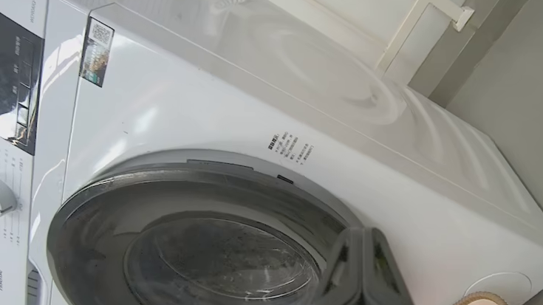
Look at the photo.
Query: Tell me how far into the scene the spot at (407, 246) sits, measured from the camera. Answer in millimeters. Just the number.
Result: 455
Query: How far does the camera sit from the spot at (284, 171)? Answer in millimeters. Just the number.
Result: 420
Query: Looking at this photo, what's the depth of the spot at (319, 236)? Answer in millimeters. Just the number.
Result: 417
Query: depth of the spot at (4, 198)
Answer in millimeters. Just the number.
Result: 489
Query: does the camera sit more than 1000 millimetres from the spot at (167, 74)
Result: No.
